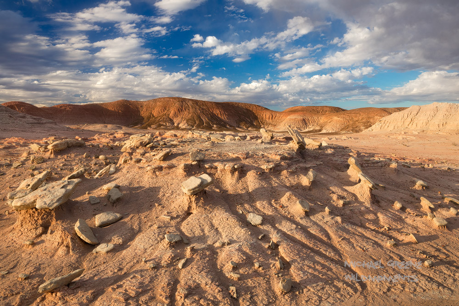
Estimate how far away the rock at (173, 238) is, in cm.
471.1
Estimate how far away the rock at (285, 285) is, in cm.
380.9
